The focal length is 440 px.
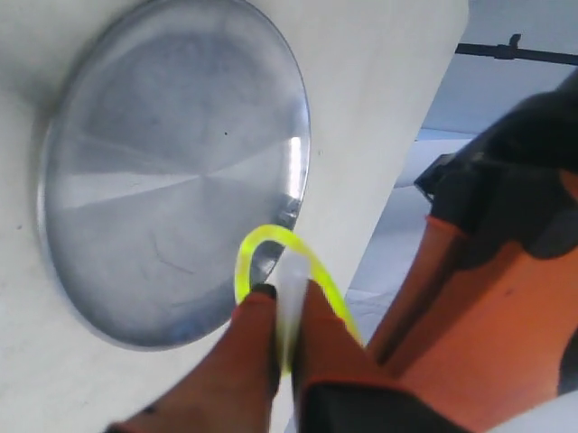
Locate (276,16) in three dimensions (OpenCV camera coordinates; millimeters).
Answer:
(-9, -151, 372)

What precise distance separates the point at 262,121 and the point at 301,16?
4.08 inches

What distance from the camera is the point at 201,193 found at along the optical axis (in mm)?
344

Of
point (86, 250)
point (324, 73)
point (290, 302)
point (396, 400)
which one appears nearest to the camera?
point (396, 400)

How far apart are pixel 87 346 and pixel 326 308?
24.7 centimetres

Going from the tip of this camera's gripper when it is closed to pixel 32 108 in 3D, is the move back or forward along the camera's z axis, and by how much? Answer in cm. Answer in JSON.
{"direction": "forward", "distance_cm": 11.0}

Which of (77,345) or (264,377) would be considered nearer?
(264,377)

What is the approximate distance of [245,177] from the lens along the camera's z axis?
0.38m

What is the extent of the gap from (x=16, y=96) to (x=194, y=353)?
247mm

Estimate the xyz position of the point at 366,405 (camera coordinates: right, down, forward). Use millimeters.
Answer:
(11, 30, 65)

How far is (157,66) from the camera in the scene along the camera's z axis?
28.4cm

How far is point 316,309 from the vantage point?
98 mm

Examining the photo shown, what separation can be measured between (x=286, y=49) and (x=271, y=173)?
0.358 ft

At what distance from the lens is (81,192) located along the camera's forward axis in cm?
26.1

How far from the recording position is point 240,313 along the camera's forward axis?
0.316 ft

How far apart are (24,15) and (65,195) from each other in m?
0.09

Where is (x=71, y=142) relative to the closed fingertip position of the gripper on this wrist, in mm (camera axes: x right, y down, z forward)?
(-119, -62, 128)

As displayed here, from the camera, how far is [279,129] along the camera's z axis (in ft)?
1.31

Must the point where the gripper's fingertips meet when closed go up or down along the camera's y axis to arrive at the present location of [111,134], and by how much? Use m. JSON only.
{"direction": "up", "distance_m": 0.070}

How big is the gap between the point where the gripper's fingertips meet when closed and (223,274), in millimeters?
271

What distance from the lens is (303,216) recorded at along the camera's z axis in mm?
481

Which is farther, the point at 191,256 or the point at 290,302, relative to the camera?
the point at 191,256

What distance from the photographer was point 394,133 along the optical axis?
2.102ft

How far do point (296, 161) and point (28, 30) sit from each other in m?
0.25

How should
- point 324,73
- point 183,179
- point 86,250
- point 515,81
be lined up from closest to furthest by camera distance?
point 86,250 → point 183,179 → point 324,73 → point 515,81

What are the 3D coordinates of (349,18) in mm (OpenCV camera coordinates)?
(64, -187, 468)

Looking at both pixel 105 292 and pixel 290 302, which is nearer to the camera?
pixel 290 302
